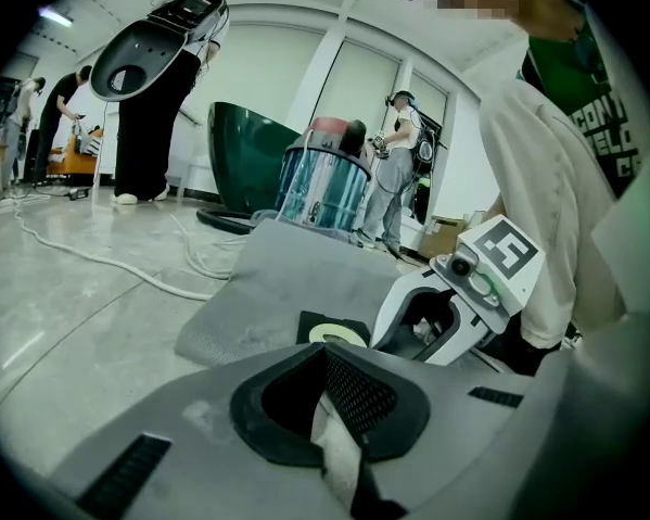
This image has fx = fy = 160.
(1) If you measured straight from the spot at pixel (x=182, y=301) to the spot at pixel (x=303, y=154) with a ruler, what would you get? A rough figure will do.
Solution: ~47 centimeters.
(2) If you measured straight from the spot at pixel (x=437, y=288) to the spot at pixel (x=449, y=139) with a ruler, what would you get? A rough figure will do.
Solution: ~261 centimeters.
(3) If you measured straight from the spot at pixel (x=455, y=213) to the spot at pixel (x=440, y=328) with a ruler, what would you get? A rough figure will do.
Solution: ~238 centimeters.
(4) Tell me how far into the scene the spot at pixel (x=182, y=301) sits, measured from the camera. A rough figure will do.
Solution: ~15 centimeters.
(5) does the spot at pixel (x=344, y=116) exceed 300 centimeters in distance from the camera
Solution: No.
